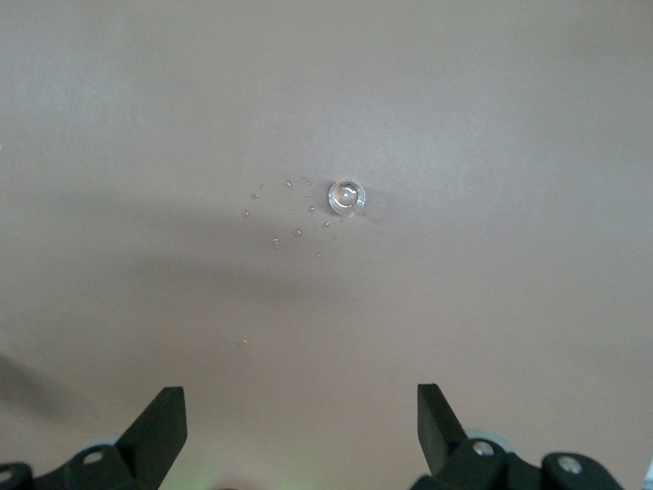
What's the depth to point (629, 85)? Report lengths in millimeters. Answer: 585 mm
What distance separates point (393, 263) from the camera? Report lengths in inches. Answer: 24.7 in
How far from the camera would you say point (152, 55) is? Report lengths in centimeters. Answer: 57.8 cm
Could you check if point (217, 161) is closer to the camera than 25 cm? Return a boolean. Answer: False
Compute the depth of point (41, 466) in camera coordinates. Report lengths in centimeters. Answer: 69.1 cm
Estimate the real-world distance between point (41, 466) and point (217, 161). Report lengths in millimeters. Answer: 623 mm
